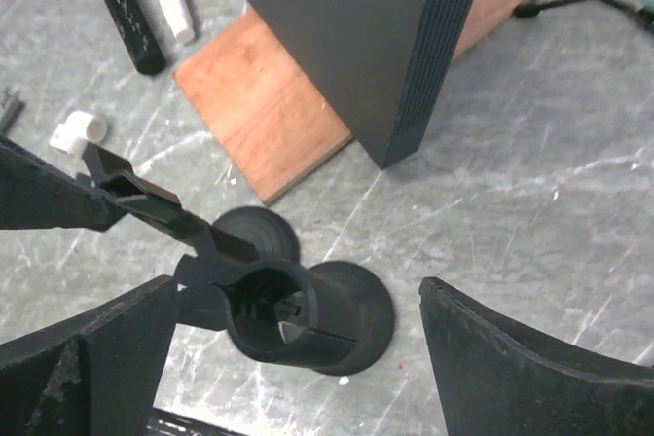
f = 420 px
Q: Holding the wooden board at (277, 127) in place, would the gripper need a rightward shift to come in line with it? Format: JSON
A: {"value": false}
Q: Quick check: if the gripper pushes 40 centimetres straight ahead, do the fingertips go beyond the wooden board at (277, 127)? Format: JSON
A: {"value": true}
